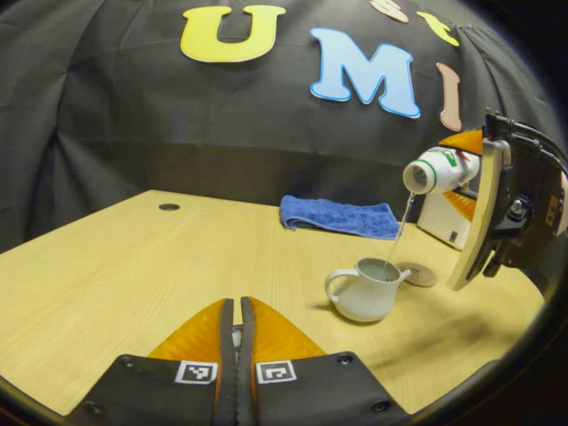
- If you measured straight from pixel <240, 256> to the white teapot at <365, 290> with a ruler, what would you get, in mm? Format: JSON
- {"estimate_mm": 222}
- Quick one: depth of the folded blue towel at <338, 217>, in mm? Format: JSON
- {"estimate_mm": 592}
- Does pixel <106, 314> or the wooden table at <120, 275> sit farther from the camera? Format: JSON
- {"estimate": "wooden table at <120, 275>"}
- Who's closer to the camera, the white teapot at <365, 290> or pixel <366, 274>? Format: JSON
- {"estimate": "white teapot at <365, 290>"}
- between pixel <386, 195> and pixel <172, 115> which is further from camera
Format: JSON
- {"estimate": "pixel <386, 195>"}
- Which of these is closer to the viewer: pixel <240, 256> or pixel <119, 345>? Format: JSON
- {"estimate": "pixel <119, 345>"}
